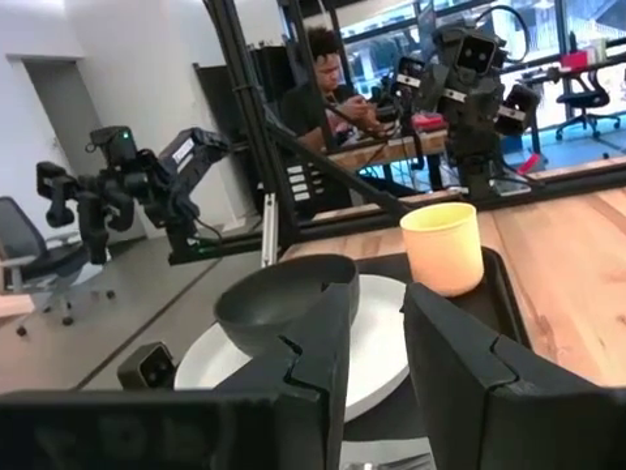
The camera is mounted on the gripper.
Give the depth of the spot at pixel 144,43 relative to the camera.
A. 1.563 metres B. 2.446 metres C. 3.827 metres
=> C
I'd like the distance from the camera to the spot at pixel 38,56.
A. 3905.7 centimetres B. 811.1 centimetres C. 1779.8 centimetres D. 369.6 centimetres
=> D
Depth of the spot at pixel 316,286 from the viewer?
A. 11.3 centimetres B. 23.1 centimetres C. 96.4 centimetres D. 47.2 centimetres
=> D
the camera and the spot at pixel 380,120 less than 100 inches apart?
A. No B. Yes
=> B
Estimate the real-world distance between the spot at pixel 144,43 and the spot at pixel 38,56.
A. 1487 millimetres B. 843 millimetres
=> B
